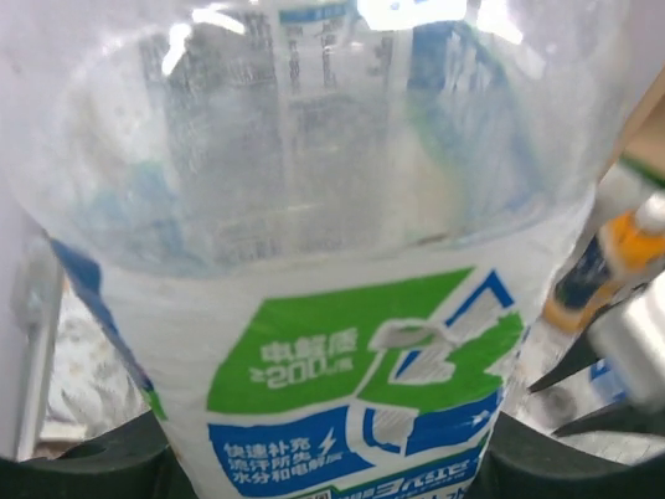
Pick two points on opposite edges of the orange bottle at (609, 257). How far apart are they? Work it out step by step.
Actual span ≈ 5.4 cm
Edge pixels: (592, 238), (627, 277)
Span in the image = √((627 − 592)² + (277 − 238)²) = 52 px
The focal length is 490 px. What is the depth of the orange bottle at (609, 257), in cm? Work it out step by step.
Distance from the camera = focal length × actual span / span in the image = 490 × 5.4 / 52 = 50.9 cm
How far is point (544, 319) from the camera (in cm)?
63.8
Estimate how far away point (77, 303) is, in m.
0.615
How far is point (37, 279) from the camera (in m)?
0.616
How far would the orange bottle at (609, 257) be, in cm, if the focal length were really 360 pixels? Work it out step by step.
Distance from the camera = focal length × actual span / span in the image = 360 × 5.4 / 52 = 37.4 cm
